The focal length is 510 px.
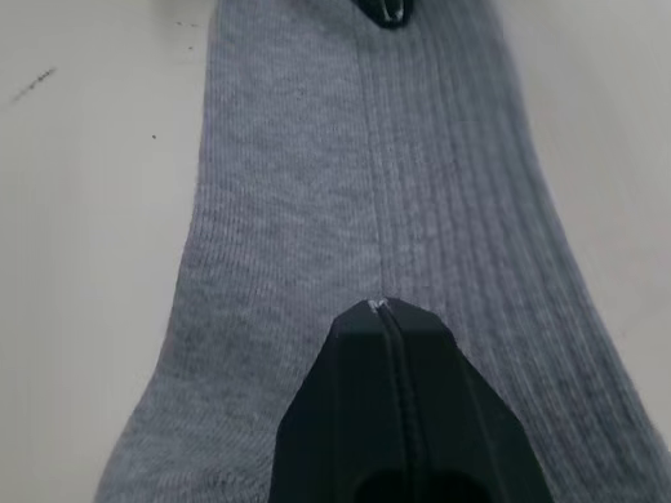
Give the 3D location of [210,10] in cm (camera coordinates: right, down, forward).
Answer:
(-3.8, -7.3, 15.4)

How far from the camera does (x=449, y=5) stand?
14.5cm

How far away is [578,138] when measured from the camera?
128 mm

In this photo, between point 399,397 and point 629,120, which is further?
point 629,120

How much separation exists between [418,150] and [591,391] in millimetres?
65

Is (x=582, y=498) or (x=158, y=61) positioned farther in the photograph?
(x=158, y=61)

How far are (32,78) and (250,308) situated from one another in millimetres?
103

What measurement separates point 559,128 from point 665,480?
0.087m

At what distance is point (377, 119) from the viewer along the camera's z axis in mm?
126

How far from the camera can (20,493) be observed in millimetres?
85

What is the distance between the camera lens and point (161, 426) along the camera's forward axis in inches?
3.32

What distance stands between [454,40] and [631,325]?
0.088 meters

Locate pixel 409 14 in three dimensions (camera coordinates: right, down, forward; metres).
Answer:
(0.021, -0.067, 0.143)

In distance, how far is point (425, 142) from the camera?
0.123m

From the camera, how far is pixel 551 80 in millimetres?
140

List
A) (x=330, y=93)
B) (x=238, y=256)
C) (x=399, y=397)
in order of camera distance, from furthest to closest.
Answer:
1. (x=330, y=93)
2. (x=238, y=256)
3. (x=399, y=397)

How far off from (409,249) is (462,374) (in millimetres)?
41

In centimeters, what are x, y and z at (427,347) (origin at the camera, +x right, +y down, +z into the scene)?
(1.3, 1.4, 7.1)

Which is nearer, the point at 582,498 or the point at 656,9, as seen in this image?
the point at 582,498

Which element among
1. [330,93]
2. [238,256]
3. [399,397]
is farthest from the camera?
[330,93]

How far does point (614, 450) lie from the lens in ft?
0.255

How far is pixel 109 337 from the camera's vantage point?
0.317ft

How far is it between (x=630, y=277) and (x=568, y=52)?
2.97 inches
